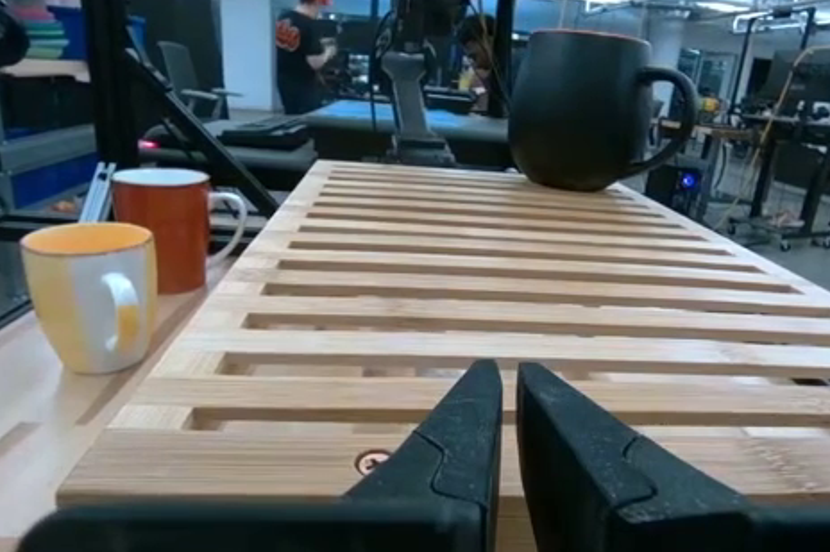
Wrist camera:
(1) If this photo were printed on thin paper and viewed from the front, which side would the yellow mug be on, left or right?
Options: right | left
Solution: left
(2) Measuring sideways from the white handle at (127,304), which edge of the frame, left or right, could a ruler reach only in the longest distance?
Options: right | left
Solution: right
